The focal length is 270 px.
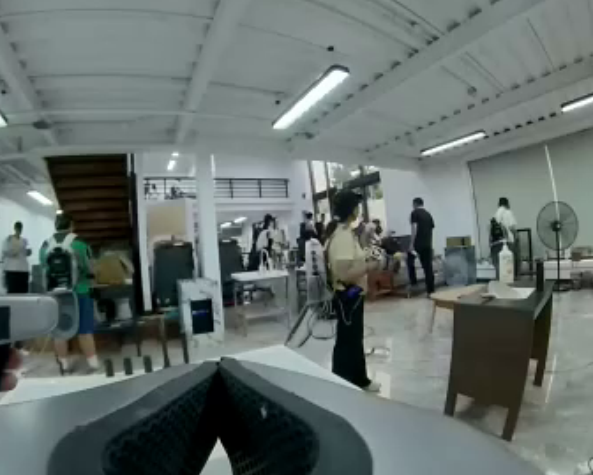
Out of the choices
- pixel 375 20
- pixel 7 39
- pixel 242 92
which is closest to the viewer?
pixel 7 39

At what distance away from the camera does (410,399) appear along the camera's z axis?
1.823 metres

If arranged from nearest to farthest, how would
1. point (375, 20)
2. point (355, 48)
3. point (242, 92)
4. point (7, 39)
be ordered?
1. point (7, 39)
2. point (375, 20)
3. point (355, 48)
4. point (242, 92)

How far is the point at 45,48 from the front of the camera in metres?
1.211

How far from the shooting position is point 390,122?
4.177m

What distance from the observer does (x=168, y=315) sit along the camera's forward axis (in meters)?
3.180

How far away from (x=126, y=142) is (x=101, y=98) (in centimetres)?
88.0

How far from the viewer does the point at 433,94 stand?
3.289 meters

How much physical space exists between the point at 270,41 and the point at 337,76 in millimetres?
654

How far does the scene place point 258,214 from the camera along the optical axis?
227.55 inches

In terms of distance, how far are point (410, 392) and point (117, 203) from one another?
15.814 ft

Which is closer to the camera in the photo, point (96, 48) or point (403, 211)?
point (96, 48)

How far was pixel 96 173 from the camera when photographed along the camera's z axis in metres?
3.298

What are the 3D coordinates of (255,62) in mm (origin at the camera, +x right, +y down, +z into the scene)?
(-318, -1669, 2269)

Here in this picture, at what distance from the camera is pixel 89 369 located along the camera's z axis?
197.6cm

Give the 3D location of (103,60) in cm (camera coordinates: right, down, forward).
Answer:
(-156.7, -156.9, 163.7)

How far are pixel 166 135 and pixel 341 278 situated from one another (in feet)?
10.074

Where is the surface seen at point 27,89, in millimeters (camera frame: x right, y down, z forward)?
(-2336, -1406, 1428)

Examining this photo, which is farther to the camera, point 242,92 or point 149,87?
point 242,92

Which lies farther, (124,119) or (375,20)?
(124,119)

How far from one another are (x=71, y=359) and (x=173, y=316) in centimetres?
139.3

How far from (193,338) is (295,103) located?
2.873m

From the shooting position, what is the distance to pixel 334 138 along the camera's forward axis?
4.696 m
